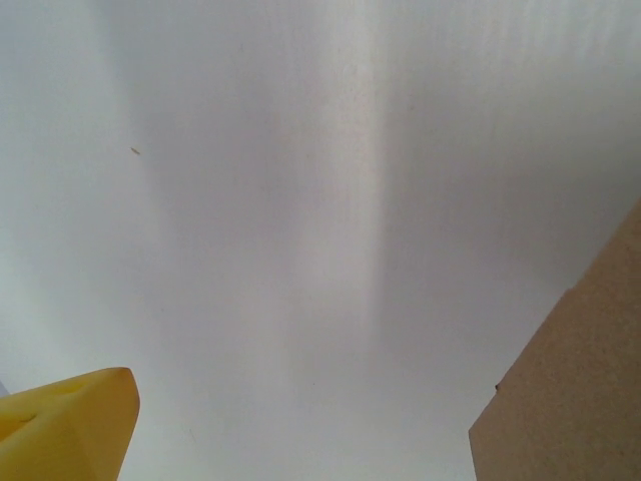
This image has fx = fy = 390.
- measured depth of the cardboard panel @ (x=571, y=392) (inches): 3.1
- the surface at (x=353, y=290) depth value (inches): 6.8
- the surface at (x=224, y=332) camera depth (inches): 8.8
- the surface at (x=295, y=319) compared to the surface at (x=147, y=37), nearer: surface at (x=147, y=37)
